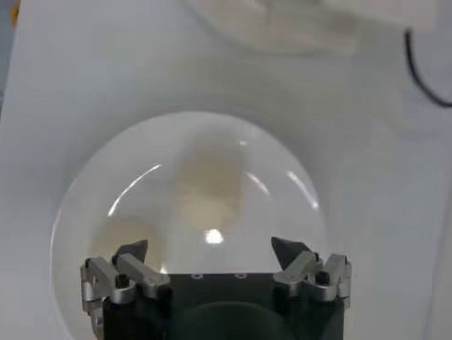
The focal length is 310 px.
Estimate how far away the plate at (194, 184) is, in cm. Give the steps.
Actual size ~ 28.7 cm
Edge pixels: (51, 253), (300, 163)
Apparent size = sqrt((300 - 51)**2 + (253 - 163)**2) = 265 px
Depth = focal length * actual size / apparent size = 310 * 28.7 / 265 = 33.6 cm
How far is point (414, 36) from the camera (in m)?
0.405
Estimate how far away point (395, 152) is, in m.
0.407
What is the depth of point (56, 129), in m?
0.321
